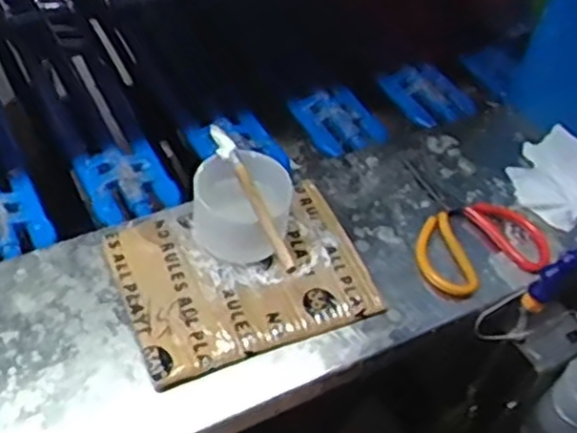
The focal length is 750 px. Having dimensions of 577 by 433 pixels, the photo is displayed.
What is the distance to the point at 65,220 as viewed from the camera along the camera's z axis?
111.9cm

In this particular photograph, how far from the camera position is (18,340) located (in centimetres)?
67.0

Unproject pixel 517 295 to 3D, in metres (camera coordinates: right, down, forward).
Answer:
(0.236, 0.081, 0.775)

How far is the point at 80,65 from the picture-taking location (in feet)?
3.329

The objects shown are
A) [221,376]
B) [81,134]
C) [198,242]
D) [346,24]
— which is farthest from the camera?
[346,24]

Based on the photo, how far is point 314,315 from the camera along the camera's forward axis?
72.1 centimetres

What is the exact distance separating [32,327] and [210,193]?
20.3 cm

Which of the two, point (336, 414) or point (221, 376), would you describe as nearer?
point (221, 376)

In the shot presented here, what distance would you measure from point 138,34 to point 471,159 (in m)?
0.504

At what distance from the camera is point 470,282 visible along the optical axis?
0.766 m

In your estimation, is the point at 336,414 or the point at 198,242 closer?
the point at 198,242

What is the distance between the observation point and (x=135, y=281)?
0.710 meters

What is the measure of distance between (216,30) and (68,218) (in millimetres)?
357

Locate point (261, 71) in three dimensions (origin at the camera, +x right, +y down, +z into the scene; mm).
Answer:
(-38, -206, 1060)

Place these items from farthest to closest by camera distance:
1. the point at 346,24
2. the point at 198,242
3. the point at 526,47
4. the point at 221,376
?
the point at 346,24 > the point at 526,47 > the point at 198,242 > the point at 221,376

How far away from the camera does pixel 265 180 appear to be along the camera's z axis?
2.478ft

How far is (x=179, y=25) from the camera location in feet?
3.468

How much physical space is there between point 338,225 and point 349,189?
0.066 metres

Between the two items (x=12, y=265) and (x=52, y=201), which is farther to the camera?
(x=52, y=201)

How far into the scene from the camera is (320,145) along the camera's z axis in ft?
3.204

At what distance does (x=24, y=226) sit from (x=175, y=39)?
1.254 ft

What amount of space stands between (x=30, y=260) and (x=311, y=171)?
328mm

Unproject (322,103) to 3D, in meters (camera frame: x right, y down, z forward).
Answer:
(0.046, -0.151, 0.998)
